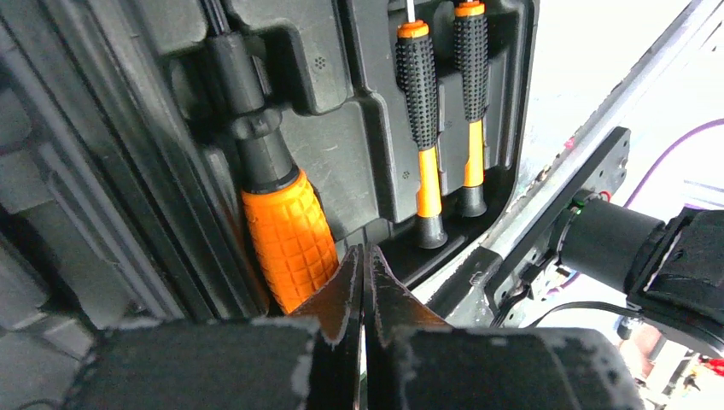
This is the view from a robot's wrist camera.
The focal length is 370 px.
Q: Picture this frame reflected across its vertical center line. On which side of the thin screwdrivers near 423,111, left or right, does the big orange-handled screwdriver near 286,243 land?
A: Right.
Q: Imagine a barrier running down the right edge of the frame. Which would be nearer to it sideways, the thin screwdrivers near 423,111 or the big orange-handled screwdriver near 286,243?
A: The thin screwdrivers.
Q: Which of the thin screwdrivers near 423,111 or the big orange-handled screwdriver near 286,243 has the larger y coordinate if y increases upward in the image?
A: The thin screwdrivers.
